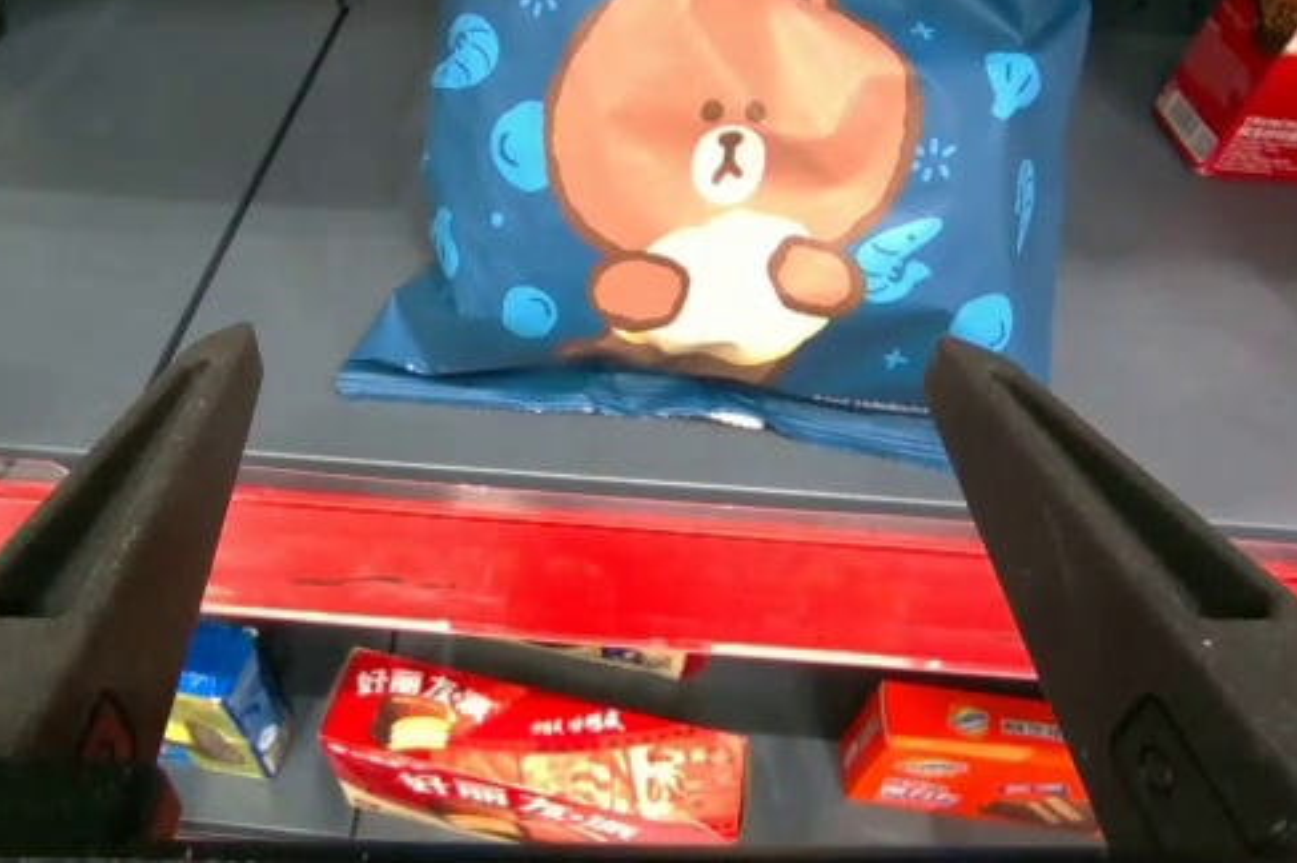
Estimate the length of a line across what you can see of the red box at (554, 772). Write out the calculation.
Physical size ≈ 21.7 cm
Edges: (327, 720), (740, 816)
Apparent size = √((740 − 327)² + (816 − 720)²) = 424 px
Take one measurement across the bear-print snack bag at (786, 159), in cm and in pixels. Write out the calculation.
Physical size ≈ 14.2 cm
Edges: (431, 118), (1061, 192)
Apparent size = √((1061 − 431)² + (192 − 118)²) = 634 px
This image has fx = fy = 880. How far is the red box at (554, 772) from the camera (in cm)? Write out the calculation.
Depth = focal length × physical size / apparent size = 880 × 21.7 / 424 = 45.0 cm
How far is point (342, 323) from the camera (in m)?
0.258
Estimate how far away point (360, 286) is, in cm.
26.8
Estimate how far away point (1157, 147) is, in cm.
30.7
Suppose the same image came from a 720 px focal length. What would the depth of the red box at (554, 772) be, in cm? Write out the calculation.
Depth = focal length × physical size / apparent size = 720 × 21.7 / 424 = 36.8 cm
